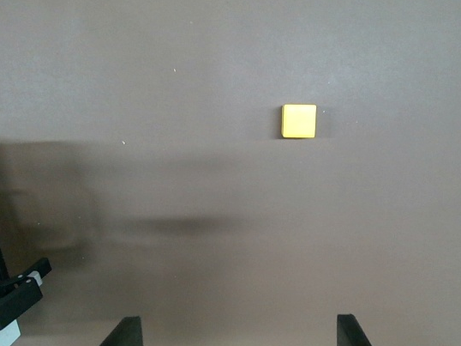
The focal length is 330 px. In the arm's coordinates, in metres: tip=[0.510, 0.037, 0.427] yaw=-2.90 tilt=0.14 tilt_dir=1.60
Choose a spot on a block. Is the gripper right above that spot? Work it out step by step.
Block: at (298, 116)
Going straight down, the gripper lands at: (260, 173)
Gap right in the picture ≈ 0.062 m
Gap up in the picture ≈ 0.095 m
Picture right, in the arm's axes = (cos(yaw), sin(yaw)) = (cos(-2.90), sin(-2.90)) = (-0.971, -0.239)
Picture up, in the arm's axes = (-sin(yaw), cos(yaw)) = (0.239, -0.971)
Move = gap right * picture right + gap up * picture up = 0.062 * (-0.971, -0.239) + 0.095 * (0.239, -0.971) = (-0.037, -0.107) m
Target = tip + move = (0.510, 0.037) + (-0.037, -0.107) = (0.473, -0.070) m
Distance to move = sqrt((-0.037)^2 + (-0.107)^2) = 0.113 m
Lined up (within 0.02 m)? 0.113 >= 0.02, so no
